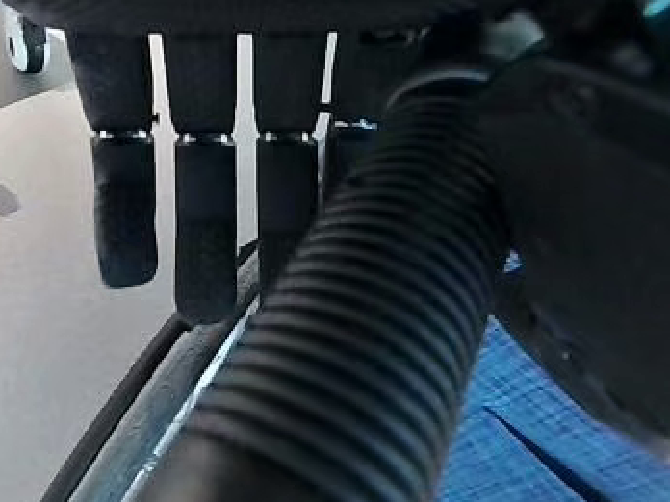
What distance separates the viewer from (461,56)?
74mm

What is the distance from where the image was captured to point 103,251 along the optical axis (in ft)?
0.434

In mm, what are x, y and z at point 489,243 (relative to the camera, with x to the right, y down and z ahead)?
(16, -1, 65)

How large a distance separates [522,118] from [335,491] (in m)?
0.041

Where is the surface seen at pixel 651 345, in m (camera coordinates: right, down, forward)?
(0.033, 0.010, 0.067)

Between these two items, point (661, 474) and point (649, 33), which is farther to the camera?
point (661, 474)

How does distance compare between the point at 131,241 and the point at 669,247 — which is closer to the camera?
the point at 669,247

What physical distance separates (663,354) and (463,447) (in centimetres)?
23.4

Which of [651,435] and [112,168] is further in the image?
[112,168]

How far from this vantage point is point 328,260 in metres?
0.055

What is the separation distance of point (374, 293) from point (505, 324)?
3.8 centimetres

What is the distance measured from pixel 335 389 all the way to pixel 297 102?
0.282 feet

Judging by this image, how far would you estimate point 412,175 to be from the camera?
6.4 centimetres

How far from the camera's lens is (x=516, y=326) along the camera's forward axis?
8.1 centimetres

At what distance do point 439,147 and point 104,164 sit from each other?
8.7 cm

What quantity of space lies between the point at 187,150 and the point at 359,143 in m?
0.038

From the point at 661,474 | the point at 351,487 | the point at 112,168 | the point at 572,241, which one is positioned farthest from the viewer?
the point at 661,474

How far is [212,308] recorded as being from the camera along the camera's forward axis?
13.3 cm

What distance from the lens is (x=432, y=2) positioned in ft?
0.227

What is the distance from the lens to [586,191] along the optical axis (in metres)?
0.062

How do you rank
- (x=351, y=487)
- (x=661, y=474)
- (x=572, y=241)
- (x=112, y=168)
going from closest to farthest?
(x=351, y=487) → (x=572, y=241) → (x=112, y=168) → (x=661, y=474)

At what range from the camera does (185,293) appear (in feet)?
0.434

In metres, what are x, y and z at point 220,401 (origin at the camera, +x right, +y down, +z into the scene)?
(-0.009, 0.012, 0.046)
